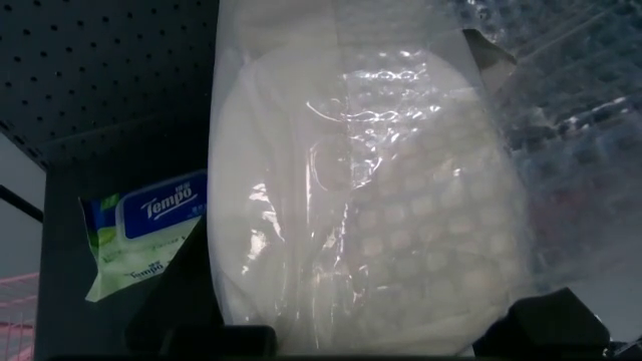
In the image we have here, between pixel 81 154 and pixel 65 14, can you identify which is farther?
pixel 81 154

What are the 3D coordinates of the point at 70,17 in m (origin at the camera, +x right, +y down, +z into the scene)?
(-0.251, -0.169, 0.331)

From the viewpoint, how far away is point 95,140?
443mm

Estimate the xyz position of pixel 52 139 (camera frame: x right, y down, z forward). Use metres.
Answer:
(-0.341, -0.057, 0.420)

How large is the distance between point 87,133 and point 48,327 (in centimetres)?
23.9

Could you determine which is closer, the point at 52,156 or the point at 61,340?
the point at 61,340

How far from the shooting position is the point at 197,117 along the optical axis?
1.561 ft

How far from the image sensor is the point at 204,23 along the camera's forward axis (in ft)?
1.271

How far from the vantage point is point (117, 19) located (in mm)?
349

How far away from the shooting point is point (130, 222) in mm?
335

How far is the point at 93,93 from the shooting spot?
0.397 metres

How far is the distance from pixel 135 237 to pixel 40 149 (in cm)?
22.8

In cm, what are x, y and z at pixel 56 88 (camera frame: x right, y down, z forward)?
(-30.2, -11.0, 37.7)

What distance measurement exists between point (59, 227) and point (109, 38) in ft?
0.745

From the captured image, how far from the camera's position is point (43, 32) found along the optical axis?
13.12 inches

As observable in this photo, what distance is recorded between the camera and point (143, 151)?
45.9cm

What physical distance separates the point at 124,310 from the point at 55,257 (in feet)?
0.373

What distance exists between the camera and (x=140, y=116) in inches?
17.45

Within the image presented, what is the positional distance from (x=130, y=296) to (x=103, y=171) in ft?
0.630

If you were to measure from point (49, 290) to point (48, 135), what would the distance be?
197 millimetres

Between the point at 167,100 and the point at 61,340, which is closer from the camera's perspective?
the point at 61,340
